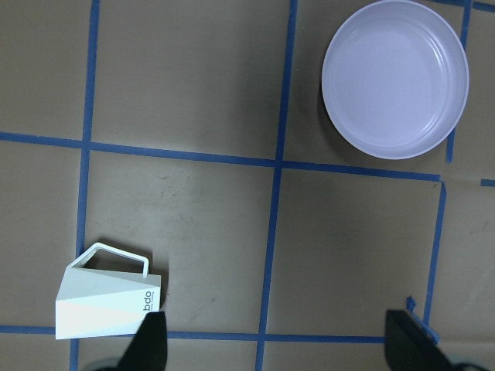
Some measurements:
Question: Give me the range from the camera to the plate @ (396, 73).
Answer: ~48.0 cm

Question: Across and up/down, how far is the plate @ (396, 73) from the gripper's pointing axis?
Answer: Right: 18.4 cm / up: 17.6 cm

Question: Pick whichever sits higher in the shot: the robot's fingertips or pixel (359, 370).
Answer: The robot's fingertips

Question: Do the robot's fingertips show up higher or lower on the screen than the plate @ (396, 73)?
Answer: Lower

